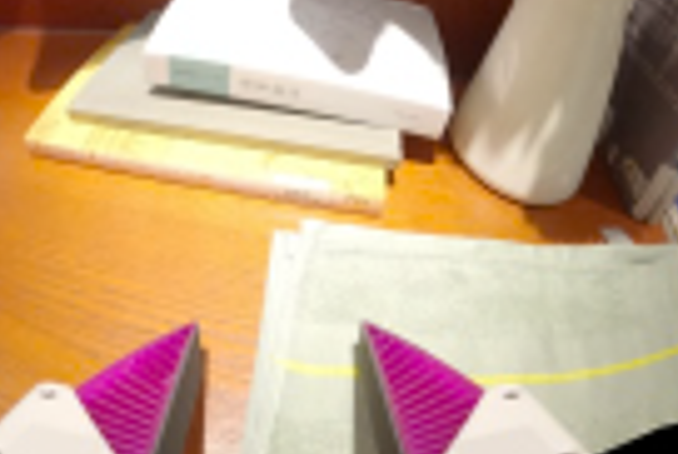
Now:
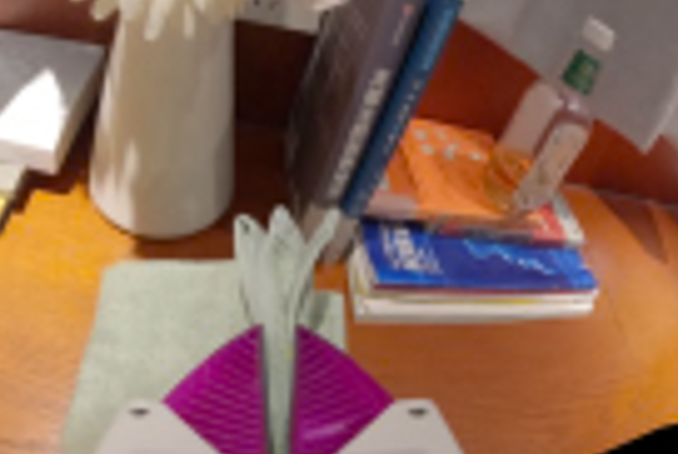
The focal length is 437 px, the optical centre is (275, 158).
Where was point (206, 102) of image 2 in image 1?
[613, 66]
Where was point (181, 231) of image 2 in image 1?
[563, 198]
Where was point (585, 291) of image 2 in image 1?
out of view
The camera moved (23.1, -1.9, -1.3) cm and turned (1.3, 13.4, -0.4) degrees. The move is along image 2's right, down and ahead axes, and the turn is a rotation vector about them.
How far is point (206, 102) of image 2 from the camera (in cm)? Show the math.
In image 1: (613, 66)
Lens distortion: too large to triangulate
Depth ≈ 30.1 cm
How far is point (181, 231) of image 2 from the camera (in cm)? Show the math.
In image 1: (563, 198)
Lens distortion: too large to triangulate
Depth ≈ 34.6 cm
